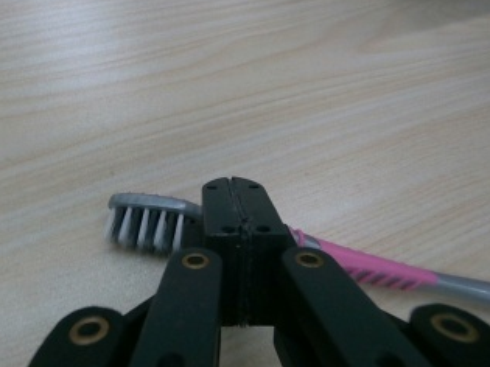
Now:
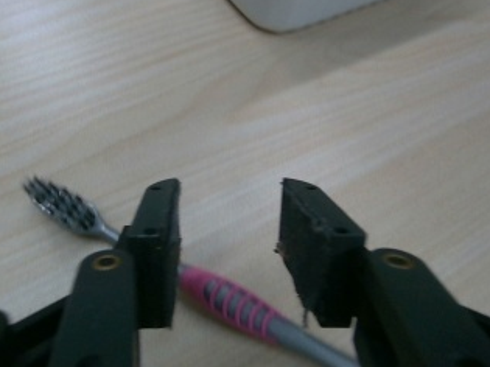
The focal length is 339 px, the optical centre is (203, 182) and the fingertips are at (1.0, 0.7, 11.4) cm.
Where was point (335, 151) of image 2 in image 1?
[460, 83]
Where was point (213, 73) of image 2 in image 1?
[339, 15]
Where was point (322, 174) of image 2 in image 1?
[450, 100]
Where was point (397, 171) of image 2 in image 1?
out of view
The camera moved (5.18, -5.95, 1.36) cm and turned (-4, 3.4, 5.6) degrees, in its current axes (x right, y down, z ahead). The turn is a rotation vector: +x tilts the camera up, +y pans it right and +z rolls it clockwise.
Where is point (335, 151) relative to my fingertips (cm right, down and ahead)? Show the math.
Same point in image 1: (460, 83)
Lens distortion: small
Without the rotation = (460, 83) rotated by (4, -3.4, -5.6) degrees = (424, 38)
Parallax in y = 38 - 151 = -113 px
Pixels from centre = 38 - 182 = -144 px
Depth = (focal length * move down - pixels from centre * move ahead) / parallax = (339 * (-5.95) - (-144) * 1.36) / (-113) = (-2017.05 - (-195.84)) / (-113) = -1821.21 / (-113) = 16.1 cm
Right of the camera = (x - centre x) * depth / focal length = (335 - 203) * 16.1 / 339 = 6.3 cm
Down from the camera = (y - centre y) * depth / focal length = (151 - 182) * 16.1 / 339 = -1.5 cm
Offset = (right, down, depth) - fingertips = (6.3, -1.5, 16.1) - (1.0, 0.7, 11.4) = (5.3, -2.2, 4.7) cm
Between the fingers? no
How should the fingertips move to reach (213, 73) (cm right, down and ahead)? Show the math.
Same point in image 1: (339, 15)
Lens distortion: small
Without the rotation = (339, 15) rotated by (4, -3.4, -5.6) degrees = (303, -24)
Parallax in y = -24 - 73 = -97 px
Pixels from centre = -24 - 182 = -206 px
Depth = (focal length * move down - pixels from centre * move ahead) / parallax = (339 * (-5.95) - (-206) * 1.36) / (-97) = (-2017.05 - (-280.16)) / (-97) = -1736.89 / (-97) = 17.9 cm
Right of the camera = (x - centre x) * depth / focal length = (213 - 203) * 17.9 / 339 = 0.5 cm
Down from the camera = (y - centre y) * depth / focal length = (73 - 182) * 17.9 / 339 = -5.8 cm
Offset = (right, down, depth) - fingertips = (0.5, -5.8, 17.9) - (1.0, 0.7, 11.4) = (-0.5, -6.5, 6.5) cm
Between the fingers? no
